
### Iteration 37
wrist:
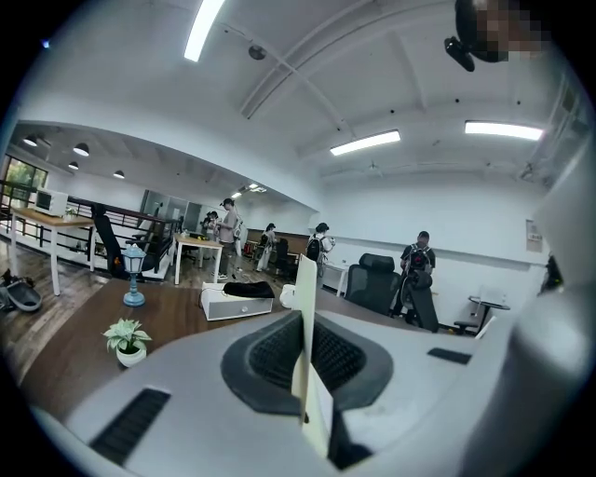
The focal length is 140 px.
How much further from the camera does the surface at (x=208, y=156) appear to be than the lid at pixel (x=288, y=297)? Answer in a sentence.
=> The front-to-back separation from the lid at pixel (x=288, y=297) back to the surface at (x=208, y=156) is 1.36 m.
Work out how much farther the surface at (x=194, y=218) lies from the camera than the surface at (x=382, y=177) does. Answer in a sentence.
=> The surface at (x=194, y=218) is farther from the camera than the surface at (x=382, y=177) by 1.53 m.
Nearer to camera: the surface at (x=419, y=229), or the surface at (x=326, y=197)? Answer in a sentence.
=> Depth-wise, of the surface at (x=419, y=229) and the surface at (x=326, y=197), the nearer is the surface at (x=419, y=229).
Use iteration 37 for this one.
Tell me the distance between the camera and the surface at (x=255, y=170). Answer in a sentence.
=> From where the picture was taken, the surface at (x=255, y=170) is about 2.57 m away.

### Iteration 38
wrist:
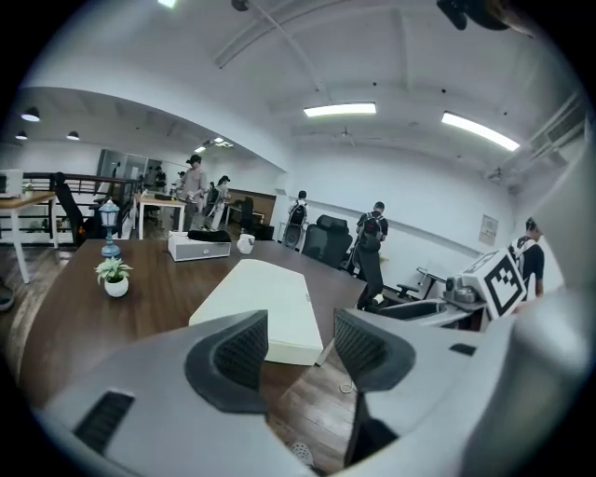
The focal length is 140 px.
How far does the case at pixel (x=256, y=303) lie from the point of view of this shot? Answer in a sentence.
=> The estimated depth of the case at pixel (x=256, y=303) from the camera is 0.29 m.
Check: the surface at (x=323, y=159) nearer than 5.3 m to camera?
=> Yes.
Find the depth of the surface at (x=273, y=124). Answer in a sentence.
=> In this image, the depth of the surface at (x=273, y=124) is roughly 2.76 m.
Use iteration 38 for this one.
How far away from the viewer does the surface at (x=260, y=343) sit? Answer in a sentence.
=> The surface at (x=260, y=343) appears at a camera distance of 0.08 m.
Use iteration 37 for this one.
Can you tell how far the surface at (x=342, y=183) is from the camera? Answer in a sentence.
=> The surface at (x=342, y=183) lies at roughly 3.63 m from the camera.
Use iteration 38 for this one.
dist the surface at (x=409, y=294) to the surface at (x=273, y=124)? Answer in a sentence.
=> The distance separating the surface at (x=409, y=294) and the surface at (x=273, y=124) is roughly 4.92 m.
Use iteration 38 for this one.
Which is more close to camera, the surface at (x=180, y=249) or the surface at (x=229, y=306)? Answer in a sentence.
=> For the surface at (x=180, y=249) versus the surface at (x=229, y=306), closer to the camera is the surface at (x=229, y=306).
